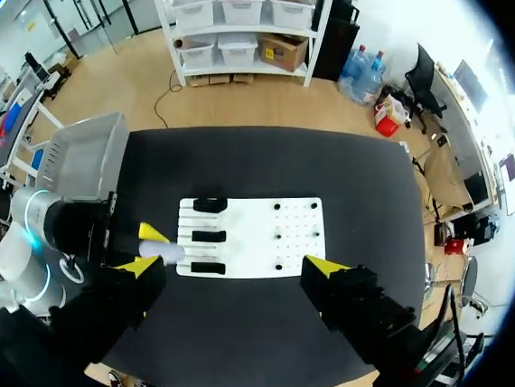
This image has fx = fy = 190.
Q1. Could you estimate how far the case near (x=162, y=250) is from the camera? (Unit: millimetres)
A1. 195

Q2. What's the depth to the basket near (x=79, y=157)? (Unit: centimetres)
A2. 45

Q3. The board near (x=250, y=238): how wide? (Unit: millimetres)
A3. 158

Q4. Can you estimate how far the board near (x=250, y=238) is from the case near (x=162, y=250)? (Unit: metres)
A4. 0.20

